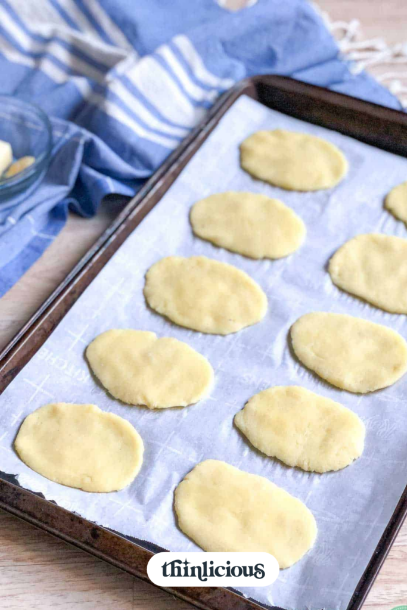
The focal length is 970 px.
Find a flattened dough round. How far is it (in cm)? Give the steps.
Position in the image: (243, 513)
Edge pixels: (176, 489), (314, 538)
Size in pixels = sqrt((314 - 176)^2 + (538 - 489)^2) = 146 px
Physical size: about 7.2 cm
Distance = focal length * physical size / size in pixels = 970 * 7.2 / 146 = 47.8 cm
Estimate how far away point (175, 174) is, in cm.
62.6
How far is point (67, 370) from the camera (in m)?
0.529
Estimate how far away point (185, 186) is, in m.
0.622
